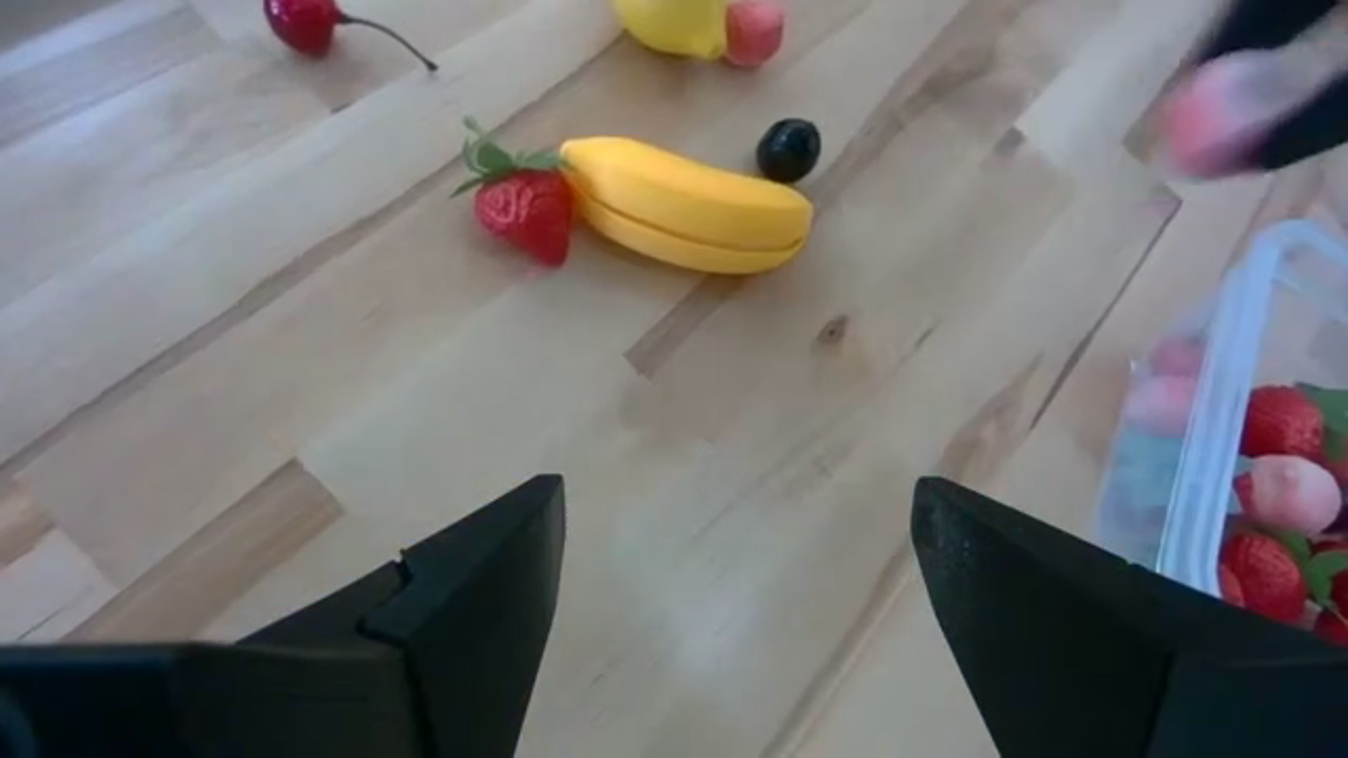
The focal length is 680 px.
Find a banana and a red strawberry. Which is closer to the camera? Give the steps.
Banana: at (712, 220), depth ≈ 22.8 cm
Red strawberry: at (1285, 422), depth ≈ 26.2 cm
Compare the depths: 22.8 < 26.2
Answer: banana
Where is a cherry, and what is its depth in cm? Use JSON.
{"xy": [298, 30], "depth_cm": 23.0}
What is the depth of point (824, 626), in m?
0.224
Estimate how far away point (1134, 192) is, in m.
0.326
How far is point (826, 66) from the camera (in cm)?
30.3
